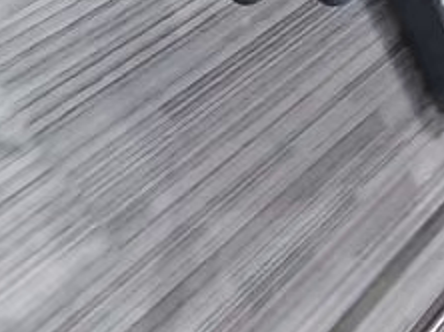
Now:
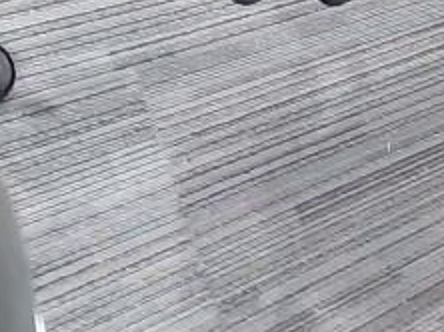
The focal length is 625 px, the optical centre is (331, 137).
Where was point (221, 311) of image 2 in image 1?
[110, 231]
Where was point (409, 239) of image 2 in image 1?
[291, 112]
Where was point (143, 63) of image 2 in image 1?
out of view
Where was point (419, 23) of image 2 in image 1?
out of view
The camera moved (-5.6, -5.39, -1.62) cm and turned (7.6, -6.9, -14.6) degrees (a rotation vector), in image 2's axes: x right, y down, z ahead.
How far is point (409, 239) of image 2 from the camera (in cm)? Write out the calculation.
In image 1: (291, 112)
Lens distortion: small
Corrected for the turn = (291, 112) rotated by (-7.6, 6.9, 14.6) degrees = (363, 195)
Shift in x = 363 - 409 = -46 px
Pixels from centre = 363 - 331 = 32 px
Depth = (focal length * move right - pixels from centre * move ahead) / shift = (625 * (-5.6) - 32 * (-1.62)) / (-46) = (-3500 - (-51.84)) / (-46) = -3448.16 / (-46) = 75.0 cm
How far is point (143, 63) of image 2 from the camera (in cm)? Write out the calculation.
In image 1: out of view, so can't triangulate
Depth ≈ 58.7 cm
